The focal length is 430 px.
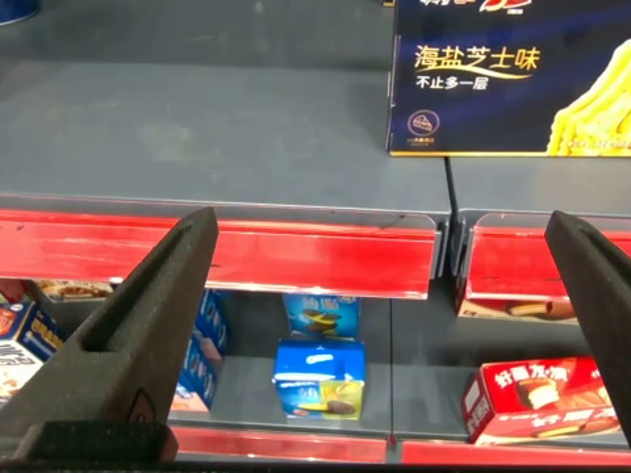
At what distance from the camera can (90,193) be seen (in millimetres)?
240

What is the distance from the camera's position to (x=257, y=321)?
616 mm

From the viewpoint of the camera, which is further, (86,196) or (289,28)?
(289,28)

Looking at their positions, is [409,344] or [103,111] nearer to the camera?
[103,111]

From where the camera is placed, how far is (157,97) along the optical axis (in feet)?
0.965

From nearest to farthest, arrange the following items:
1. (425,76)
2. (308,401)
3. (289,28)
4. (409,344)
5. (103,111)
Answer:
(425,76)
(103,111)
(289,28)
(308,401)
(409,344)

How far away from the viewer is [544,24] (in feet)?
0.595

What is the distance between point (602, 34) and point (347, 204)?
0.142 m

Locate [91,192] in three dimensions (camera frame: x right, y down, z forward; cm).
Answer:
(-11.9, -2.4, 24.0)

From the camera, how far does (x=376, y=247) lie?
21.9 centimetres

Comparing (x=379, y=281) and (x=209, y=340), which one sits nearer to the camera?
(x=379, y=281)

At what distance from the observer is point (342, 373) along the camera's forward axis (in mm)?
444

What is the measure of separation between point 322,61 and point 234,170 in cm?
12.4

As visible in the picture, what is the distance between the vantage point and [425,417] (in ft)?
1.728

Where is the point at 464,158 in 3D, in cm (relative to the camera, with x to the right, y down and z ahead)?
(8.6, -4.5, 24.0)

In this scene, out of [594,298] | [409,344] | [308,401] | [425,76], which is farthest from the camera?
[409,344]

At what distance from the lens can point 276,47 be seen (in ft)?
1.075

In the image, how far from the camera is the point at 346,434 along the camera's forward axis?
1.722ft

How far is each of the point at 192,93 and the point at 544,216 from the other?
0.233 m

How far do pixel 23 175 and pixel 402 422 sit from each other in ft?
1.536

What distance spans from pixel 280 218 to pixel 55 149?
14.8 centimetres

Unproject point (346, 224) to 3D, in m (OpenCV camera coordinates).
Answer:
(0.016, -0.006, 0.220)

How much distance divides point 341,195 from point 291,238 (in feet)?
0.115
